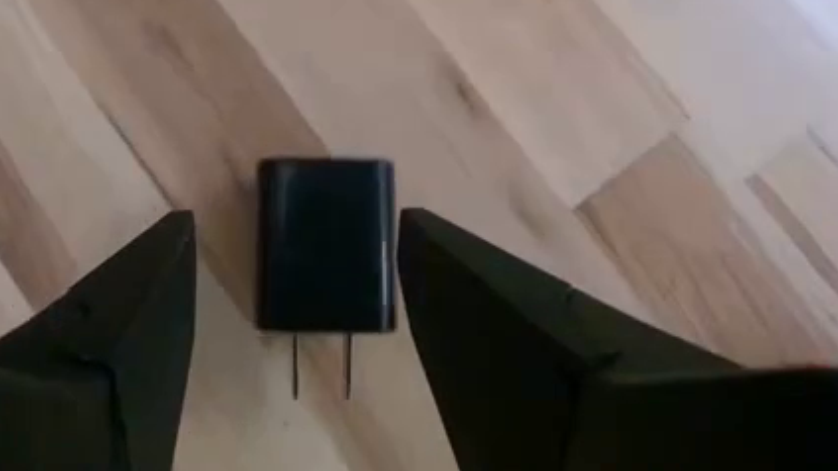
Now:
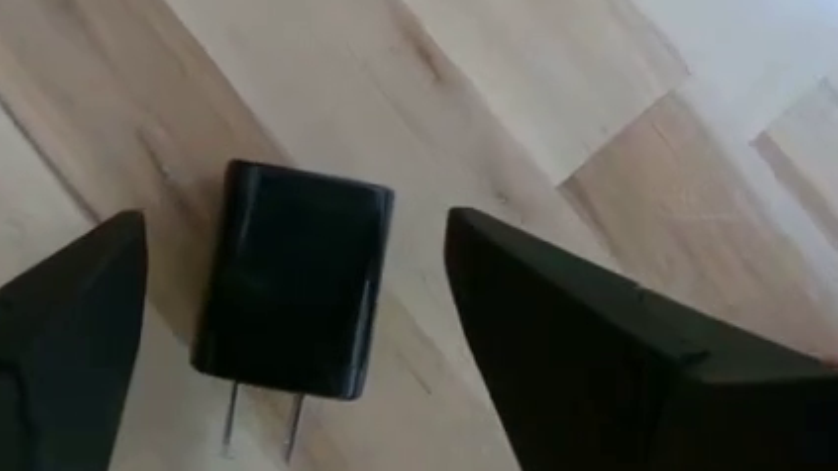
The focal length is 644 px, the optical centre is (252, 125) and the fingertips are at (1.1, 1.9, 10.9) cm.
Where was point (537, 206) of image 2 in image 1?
[551, 224]
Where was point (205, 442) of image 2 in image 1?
[266, 398]
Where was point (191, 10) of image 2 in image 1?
[265, 43]
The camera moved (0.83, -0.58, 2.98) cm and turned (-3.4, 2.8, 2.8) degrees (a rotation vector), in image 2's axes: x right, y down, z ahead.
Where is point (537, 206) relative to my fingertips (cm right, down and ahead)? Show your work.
Match in image 1: (551, 224)
Lens distortion: small
Without the rotation = (551, 224) rotated by (3.4, -2.8, -2.8) degrees = (515, 170)
Parallax in y = 170 − 206 = -36 px
Pixels from centre = 170 − 125 = 45 px
Depth = (focal length × move down − pixels from centre × move ahead) ÷ parallax = (644 × (-0.58) − 45 × 2.98) ÷ (-36) = (-373.52 − 134.1) ÷ (-36) = -507.62 ÷ (-36) = 14.1 cm
Right of the camera = (x − centre x) × depth ÷ focal length = (537 − 252) × 14.1 ÷ 644 = 6.2 cm
Down from the camera = (y − centre y) × depth ÷ focal length = (206 − 125) × 14.1 ÷ 644 = 1.8 cm
Offset = (right, down, depth) − fingertips = (6.2, 1.8, 14.1) − (1.1, 1.9, 10.9) = (5.1, -0.1, 3.2) cm
Between the fingers? no
